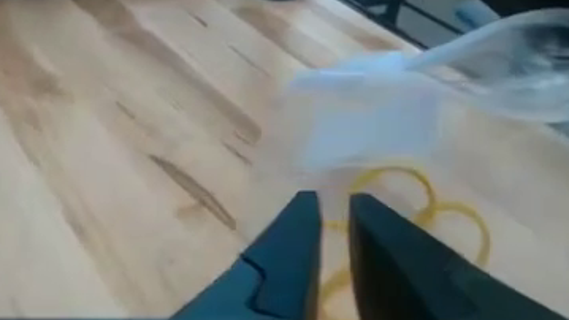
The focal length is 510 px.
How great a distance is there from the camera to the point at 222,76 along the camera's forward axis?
0.374m

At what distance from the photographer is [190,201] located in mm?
270

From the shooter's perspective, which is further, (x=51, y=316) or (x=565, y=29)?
(x=51, y=316)

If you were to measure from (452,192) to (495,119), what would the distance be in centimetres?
11.9

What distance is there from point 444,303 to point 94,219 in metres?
0.215

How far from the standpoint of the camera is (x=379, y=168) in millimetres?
326

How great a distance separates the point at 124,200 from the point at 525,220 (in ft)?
0.768

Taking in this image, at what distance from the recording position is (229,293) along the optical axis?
65 millimetres

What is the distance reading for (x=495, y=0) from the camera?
166 mm

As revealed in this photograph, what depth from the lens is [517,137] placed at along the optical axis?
394 mm

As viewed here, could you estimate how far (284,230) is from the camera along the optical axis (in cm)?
8.5

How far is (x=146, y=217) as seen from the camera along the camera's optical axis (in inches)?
10.04

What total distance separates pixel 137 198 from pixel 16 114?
3.82 inches

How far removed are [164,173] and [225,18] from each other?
0.219m

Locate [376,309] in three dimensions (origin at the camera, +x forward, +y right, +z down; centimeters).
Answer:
(8.5, 1.5, 2.4)

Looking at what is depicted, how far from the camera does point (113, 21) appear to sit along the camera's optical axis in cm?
40.8

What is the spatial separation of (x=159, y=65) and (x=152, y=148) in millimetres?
96

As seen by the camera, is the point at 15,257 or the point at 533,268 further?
the point at 533,268

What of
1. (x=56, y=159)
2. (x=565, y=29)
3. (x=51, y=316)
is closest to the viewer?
(x=565, y=29)

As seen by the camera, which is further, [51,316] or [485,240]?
[485,240]

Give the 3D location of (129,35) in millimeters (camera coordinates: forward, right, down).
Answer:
(395, -121, -97)

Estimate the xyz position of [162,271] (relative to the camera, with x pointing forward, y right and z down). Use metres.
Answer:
(0.233, -0.054, 0.050)

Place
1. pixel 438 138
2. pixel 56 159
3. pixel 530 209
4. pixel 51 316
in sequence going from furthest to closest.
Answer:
pixel 438 138 > pixel 530 209 > pixel 56 159 > pixel 51 316
